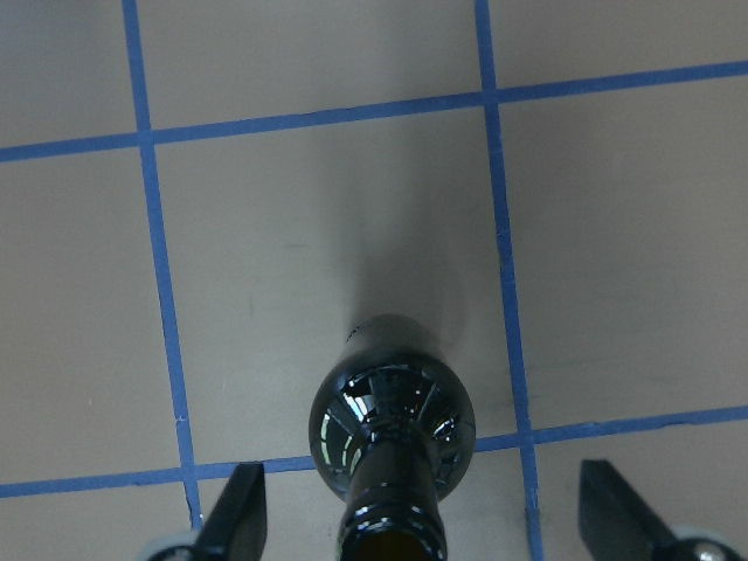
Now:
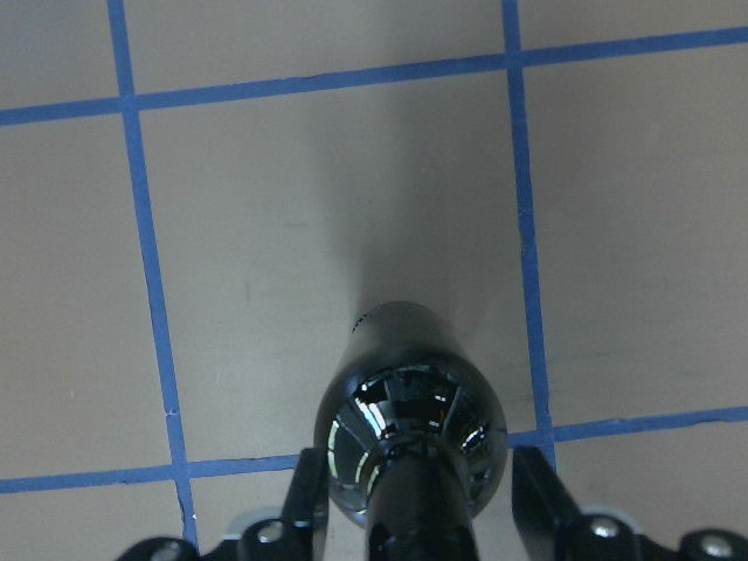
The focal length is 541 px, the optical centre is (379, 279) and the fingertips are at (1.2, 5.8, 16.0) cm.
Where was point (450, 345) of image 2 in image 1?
[430, 350]
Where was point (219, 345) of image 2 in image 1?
[225, 356]
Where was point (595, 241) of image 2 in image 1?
[567, 258]
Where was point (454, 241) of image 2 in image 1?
[438, 259]
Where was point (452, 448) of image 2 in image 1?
[426, 433]
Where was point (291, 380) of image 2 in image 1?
[291, 387]
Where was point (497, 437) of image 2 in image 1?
[465, 428]
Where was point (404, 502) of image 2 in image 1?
[380, 476]
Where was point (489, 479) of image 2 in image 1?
[457, 463]
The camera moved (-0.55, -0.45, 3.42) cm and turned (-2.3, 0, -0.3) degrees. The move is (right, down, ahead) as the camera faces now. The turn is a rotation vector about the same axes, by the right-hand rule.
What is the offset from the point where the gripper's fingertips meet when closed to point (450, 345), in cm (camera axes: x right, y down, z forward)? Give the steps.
Same point in image 1: (430, 350)
Lens distortion: small
Corrected for the turn = (430, 350) rotated by (2.3, 0, 0.3) degrees = (429, 328)
Parallax in x = 429 − 450 = -21 px
Pixels from centre = 429 − 379 = 50 px
Depth = (focal length × move right − pixels from centre × move ahead) ÷ parallax = (541 × (-0.55) − 50 × 3.42) ÷ (-21) = (-297.55 − 171) ÷ (-21) = -468.55 ÷ (-21) = 22.3 cm
Right of the camera = (x − centre x) × depth ÷ focal length = (450 − 379) × 22.3 ÷ 541 = 2.9 cm
Down from the camera = (y − centre y) × depth ÷ focal length = (345 − 279) × 22.3 ÷ 541 = 2.7 cm
Offset = (right, down, depth) − fingertips = (2.9, 2.7, 22.3) − (1.2, 5.8, 16.0) = (1.7, -3.1, 6.3) cm
Between the fingers? no
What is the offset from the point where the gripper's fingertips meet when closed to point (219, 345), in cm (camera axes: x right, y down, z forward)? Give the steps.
Same point in image 1: (225, 356)
Lens distortion: small
Corrected for the turn = (225, 356) rotated by (2.3, 0, 0.3) degrees = (225, 333)
Parallax in y = 333 − 345 = -12 px
Pixels from centre = 333 − 279 = 54 px
Depth = (focal length × move down − pixels from centre × move ahead) ÷ parallax = (541 × (-0.45) − 54 × 3.42) ÷ (-12) = (-243.45 − 184.68) ÷ (-12) = -428.13 ÷ (-12) = 35.7 cm
Right of the camera = (x − centre x) × depth ÷ focal length = (219 − 379) × 35.7 ÷ 541 = -10.6 cm
Down from the camera = (y − centre y) × depth ÷ focal length = (345 − 279) × 35.7 ÷ 541 = 4.4 cm
Offset = (right, down, depth) − fingertips = (-10.6, 4.4, 35.7) − (1.2, 5.8, 16.0) = (-11.8, -1.4, 19.7) cm
Between the fingers? no
